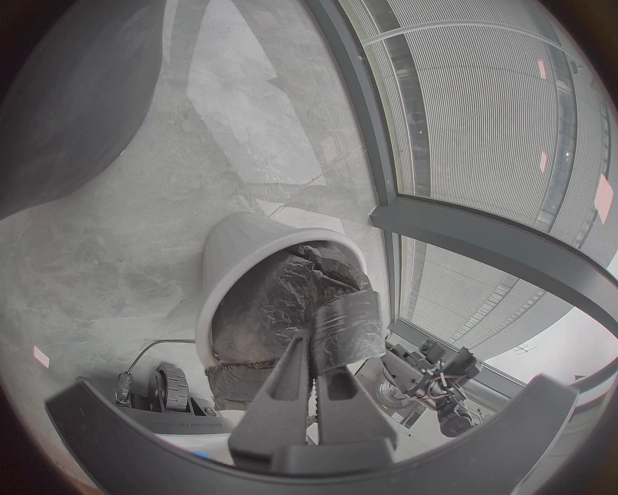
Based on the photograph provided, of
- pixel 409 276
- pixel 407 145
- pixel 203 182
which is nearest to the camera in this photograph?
pixel 203 182

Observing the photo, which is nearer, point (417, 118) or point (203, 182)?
point (203, 182)

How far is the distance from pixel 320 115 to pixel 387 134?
28.0 centimetres

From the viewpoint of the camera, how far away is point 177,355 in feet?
1.043

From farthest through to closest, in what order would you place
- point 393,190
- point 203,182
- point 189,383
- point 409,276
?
point 409,276 > point 393,190 > point 189,383 > point 203,182

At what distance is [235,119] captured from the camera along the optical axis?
0.254 metres

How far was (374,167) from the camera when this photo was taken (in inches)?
21.57

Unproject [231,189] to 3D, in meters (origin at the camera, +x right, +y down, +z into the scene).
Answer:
(-0.153, -0.118, 0.305)

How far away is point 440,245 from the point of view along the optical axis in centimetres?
48.6

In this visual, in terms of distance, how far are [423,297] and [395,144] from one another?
3.414 feet

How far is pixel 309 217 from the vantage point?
0.456 m

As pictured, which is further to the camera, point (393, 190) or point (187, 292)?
point (393, 190)

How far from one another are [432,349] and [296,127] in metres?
0.517

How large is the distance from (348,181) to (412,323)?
1705 millimetres

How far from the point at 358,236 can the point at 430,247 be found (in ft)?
1.364

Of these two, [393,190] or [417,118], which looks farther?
[393,190]

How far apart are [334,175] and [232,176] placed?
0.288 metres

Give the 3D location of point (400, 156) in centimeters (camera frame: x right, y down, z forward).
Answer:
(33.6, -33.6, 51.6)

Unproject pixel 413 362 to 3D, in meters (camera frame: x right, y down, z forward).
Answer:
(0.164, 0.179, 0.202)

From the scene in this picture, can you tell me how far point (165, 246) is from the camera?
255 mm

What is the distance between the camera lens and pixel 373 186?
1.980 ft

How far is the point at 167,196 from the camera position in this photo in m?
0.233

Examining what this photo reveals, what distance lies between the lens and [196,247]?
0.296 m
